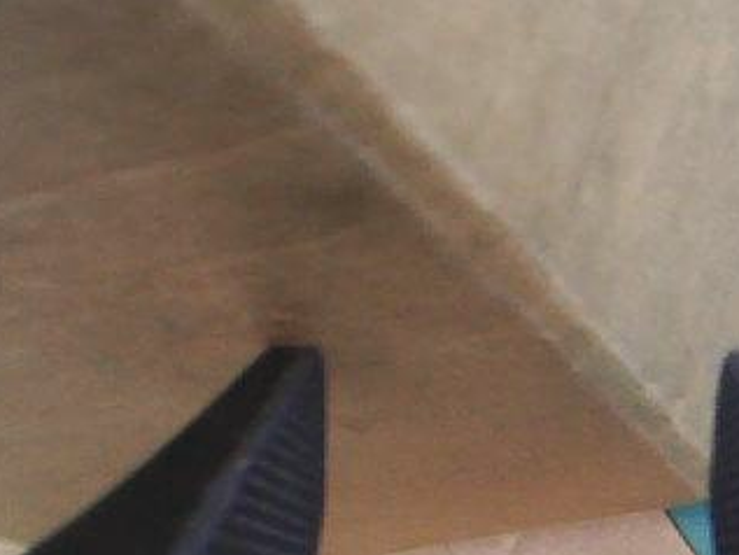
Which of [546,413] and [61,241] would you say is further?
[546,413]

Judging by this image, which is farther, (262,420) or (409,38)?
(262,420)

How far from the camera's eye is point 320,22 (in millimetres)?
74

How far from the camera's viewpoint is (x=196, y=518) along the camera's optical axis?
89 millimetres

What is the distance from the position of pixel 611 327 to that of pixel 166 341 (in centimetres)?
4.7

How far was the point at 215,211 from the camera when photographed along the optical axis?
9.5 centimetres

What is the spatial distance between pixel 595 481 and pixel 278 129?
0.116m

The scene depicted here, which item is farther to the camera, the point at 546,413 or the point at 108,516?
the point at 546,413

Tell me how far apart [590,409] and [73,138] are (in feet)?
0.266

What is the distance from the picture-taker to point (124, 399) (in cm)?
14.7

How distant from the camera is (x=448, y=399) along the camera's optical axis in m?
0.143

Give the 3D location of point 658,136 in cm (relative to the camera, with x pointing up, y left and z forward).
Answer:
(1.6, -3.3, 12.7)

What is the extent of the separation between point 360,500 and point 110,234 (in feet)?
0.359

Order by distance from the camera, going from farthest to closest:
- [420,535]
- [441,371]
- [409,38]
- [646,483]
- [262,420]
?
[420,535] → [646,483] → [441,371] → [262,420] → [409,38]

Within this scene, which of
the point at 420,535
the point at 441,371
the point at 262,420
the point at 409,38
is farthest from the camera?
the point at 420,535

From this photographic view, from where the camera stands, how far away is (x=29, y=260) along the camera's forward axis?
0.107m

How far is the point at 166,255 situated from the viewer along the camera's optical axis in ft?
0.343

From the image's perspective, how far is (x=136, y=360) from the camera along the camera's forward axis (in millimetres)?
132

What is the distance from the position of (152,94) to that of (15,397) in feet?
0.257

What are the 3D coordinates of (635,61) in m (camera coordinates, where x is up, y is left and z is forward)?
(0.023, -0.028, 0.118)

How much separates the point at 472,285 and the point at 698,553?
0.422ft

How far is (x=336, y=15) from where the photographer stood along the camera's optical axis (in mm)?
75

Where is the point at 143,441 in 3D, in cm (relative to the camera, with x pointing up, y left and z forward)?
(-2.2, 3.0, 16.5)
